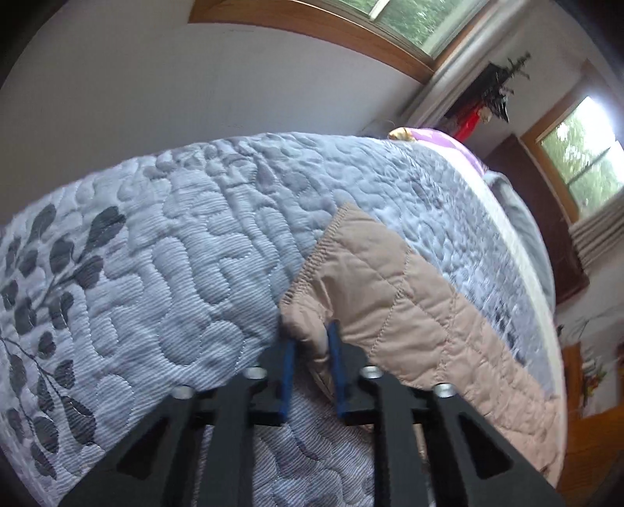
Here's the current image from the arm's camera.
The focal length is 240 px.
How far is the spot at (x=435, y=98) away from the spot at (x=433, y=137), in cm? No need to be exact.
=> 97 centimeters
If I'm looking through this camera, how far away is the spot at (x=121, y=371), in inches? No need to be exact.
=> 3 inches
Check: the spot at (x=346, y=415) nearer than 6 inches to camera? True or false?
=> true
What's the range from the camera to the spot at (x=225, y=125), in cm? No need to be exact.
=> 78 centimeters
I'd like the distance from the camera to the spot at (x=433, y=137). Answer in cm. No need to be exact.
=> 62 centimeters
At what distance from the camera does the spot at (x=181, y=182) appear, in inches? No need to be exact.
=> 5 inches
